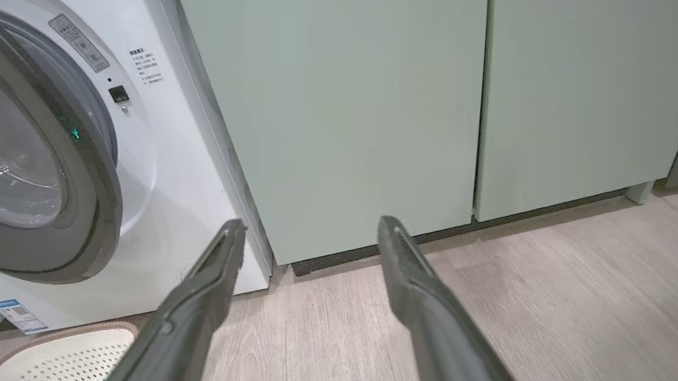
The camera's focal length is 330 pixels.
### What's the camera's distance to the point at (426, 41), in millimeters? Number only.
472

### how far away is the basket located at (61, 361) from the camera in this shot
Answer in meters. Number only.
0.534

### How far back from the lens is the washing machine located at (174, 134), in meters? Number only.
0.469

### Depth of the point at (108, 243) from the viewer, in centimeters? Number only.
44.6

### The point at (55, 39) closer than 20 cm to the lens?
no

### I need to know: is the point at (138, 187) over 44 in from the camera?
no

